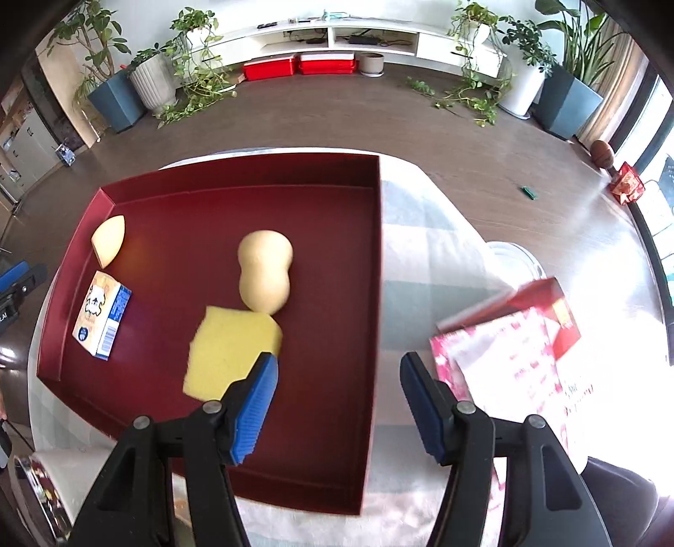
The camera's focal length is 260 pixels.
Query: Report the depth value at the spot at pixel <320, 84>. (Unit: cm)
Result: 117.0 cm
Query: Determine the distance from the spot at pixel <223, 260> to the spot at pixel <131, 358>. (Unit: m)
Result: 0.128 m
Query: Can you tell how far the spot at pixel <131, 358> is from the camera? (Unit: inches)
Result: 6.7 in
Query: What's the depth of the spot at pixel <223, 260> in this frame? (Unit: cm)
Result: 20.4 cm
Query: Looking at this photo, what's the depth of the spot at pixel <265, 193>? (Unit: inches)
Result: 9.0 in
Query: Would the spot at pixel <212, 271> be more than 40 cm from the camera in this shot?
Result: no
